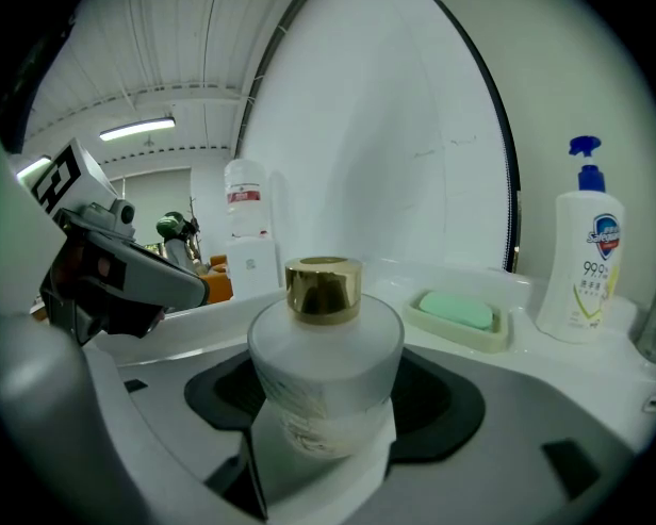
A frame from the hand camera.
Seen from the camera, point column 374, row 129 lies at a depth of 30 cm.
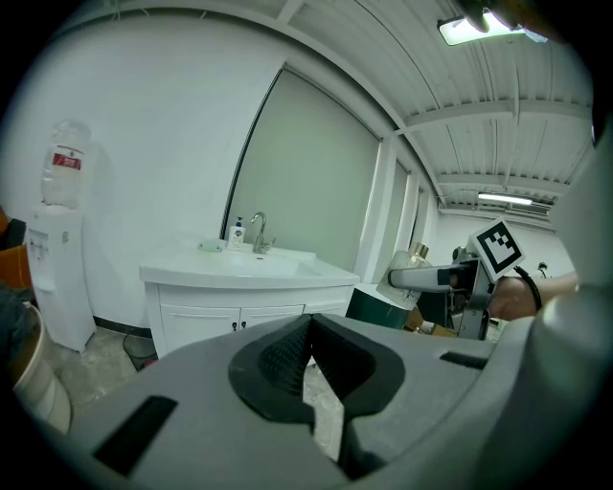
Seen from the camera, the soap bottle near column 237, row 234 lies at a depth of 81 cm.
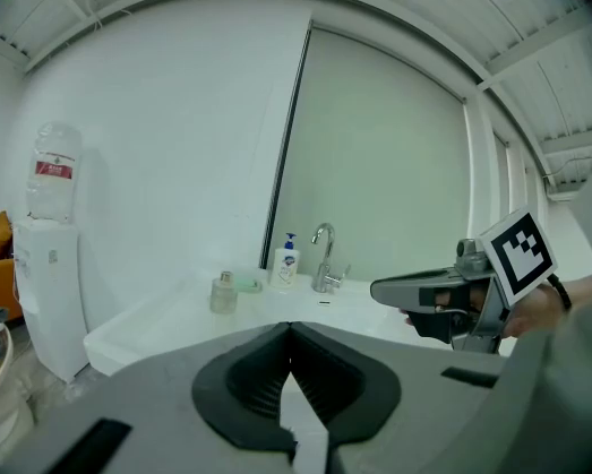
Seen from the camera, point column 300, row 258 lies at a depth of 84 cm.
